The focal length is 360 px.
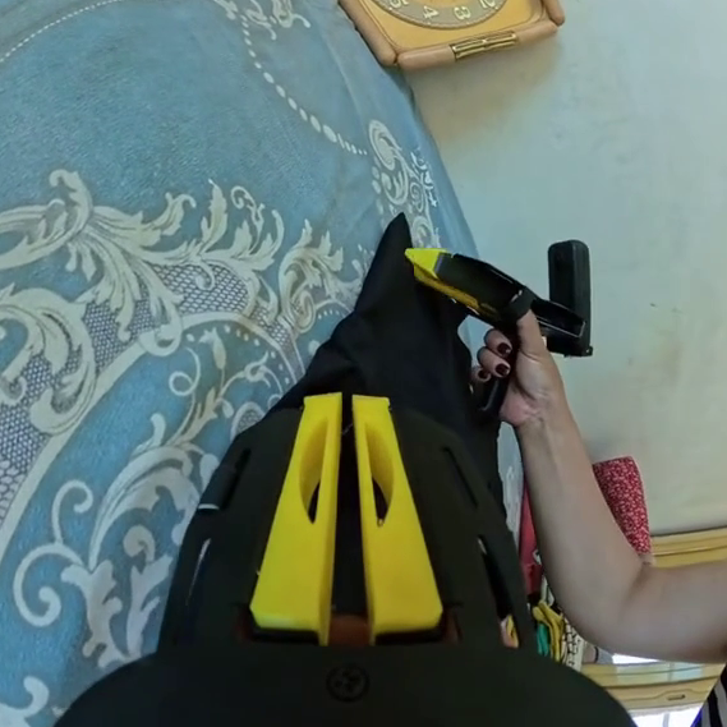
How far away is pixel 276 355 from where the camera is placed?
0.675 ft

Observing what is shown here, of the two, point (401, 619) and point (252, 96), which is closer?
point (401, 619)

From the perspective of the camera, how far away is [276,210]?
0.23 metres

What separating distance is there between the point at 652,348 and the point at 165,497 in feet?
3.91

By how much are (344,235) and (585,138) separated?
2.310 feet

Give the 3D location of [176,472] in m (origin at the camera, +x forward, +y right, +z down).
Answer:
(0.131, -0.077, 0.043)

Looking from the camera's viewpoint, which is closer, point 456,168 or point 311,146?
point 311,146

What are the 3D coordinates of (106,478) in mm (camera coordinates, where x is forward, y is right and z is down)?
(104, -93, 39)

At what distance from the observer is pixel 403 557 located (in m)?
0.07

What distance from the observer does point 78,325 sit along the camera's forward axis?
11.0 cm

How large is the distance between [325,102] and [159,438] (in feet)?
1.17

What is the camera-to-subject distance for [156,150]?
0.15 meters

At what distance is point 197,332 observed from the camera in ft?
0.51

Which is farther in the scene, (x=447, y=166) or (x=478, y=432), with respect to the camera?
(x=447, y=166)

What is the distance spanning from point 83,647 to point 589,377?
1219 millimetres

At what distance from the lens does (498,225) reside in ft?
2.65

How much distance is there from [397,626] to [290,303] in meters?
0.20

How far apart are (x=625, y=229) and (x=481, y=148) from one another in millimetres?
392

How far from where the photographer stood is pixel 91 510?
9.6cm

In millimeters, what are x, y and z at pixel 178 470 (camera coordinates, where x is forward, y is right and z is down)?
(132, -77, 43)

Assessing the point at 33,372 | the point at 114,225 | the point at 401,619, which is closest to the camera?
the point at 401,619

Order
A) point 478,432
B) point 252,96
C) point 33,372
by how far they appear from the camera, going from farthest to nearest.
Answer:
point 478,432 → point 252,96 → point 33,372

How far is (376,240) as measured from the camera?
0.36m
